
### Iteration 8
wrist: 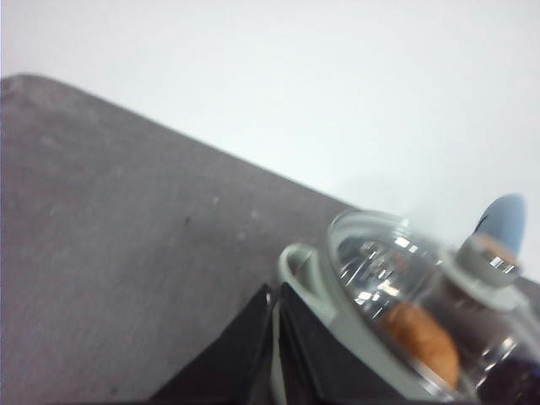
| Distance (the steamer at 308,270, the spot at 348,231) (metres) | 0.079 |

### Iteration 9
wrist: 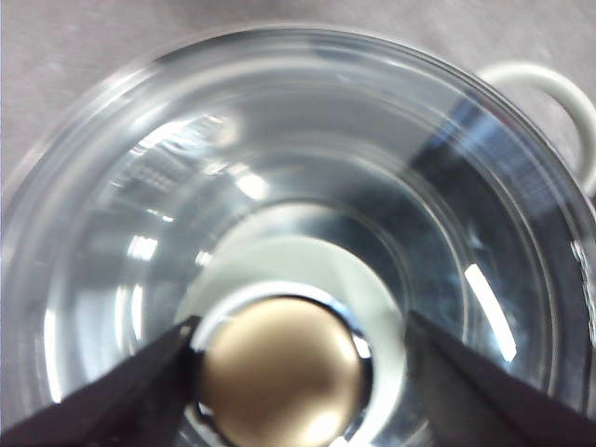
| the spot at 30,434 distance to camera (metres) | 0.070 |
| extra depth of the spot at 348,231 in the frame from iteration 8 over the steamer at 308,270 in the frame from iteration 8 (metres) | 0.060 |
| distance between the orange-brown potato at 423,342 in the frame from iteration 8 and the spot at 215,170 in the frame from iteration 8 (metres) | 0.461 |
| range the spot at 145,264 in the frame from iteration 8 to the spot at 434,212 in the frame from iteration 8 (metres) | 0.665 |
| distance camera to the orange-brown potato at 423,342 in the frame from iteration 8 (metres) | 0.338 |
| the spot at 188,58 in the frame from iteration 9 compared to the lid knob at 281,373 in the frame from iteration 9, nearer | lid knob at 281,373 in the frame from iteration 9 |
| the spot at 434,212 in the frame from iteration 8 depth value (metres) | 0.861 |
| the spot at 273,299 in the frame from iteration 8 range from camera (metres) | 0.117 |
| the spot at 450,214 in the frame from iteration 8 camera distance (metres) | 0.866 |
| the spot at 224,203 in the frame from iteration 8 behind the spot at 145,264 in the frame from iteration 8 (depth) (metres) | 0.187 |
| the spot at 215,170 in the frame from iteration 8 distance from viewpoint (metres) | 0.686 |
